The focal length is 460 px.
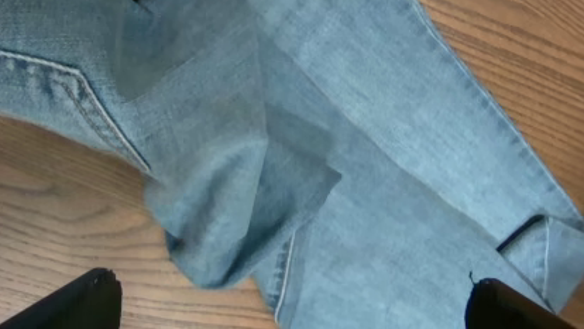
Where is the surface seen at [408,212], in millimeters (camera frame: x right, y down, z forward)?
(97, 39, 383)

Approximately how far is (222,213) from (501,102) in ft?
0.84

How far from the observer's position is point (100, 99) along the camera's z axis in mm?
221

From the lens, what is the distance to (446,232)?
396 mm

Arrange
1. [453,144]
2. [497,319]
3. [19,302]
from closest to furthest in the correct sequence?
[497,319] → [19,302] → [453,144]

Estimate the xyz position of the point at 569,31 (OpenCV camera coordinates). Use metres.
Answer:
(0.244, -0.116, 0.390)

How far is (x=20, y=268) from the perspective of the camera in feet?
1.05

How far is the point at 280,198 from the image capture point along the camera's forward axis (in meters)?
0.33

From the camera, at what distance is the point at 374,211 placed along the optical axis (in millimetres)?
374

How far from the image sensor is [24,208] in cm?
31.2

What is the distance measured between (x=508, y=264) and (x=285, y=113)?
0.839ft

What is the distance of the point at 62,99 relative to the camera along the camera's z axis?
0.708 ft

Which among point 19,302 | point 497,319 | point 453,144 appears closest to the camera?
point 497,319

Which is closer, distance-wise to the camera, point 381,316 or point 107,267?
point 107,267

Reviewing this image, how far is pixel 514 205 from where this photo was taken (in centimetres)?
41.5

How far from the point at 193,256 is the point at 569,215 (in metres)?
0.35

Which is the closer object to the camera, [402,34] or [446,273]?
[402,34]

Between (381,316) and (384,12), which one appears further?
(381,316)

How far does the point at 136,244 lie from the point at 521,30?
0.35m

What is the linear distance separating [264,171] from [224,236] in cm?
5.1

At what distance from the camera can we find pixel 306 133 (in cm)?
34.1

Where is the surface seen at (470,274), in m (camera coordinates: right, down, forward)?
(0.158, 0.097, 0.410)

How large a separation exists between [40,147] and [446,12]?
316mm
